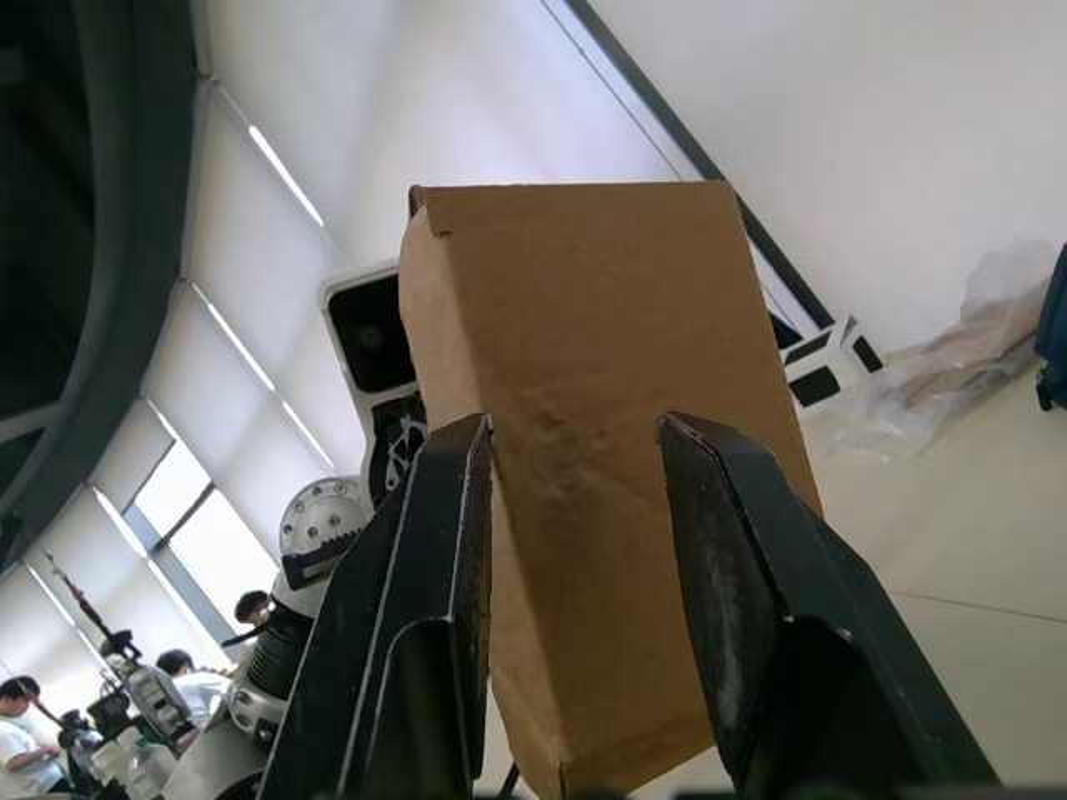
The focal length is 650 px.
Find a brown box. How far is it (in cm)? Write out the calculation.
Pixel: (572, 312)
Edges: (556, 186), (695, 754)
Apparent size = √((695 - 556)² + (754 - 186)²) = 585 px
Real size ≈ 9.8 cm
Depth = focal length × real size / apparent size = 650 × 9.8 / 585 = 10.9 cm
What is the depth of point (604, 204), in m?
0.119
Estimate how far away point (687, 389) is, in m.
0.120
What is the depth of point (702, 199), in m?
0.127
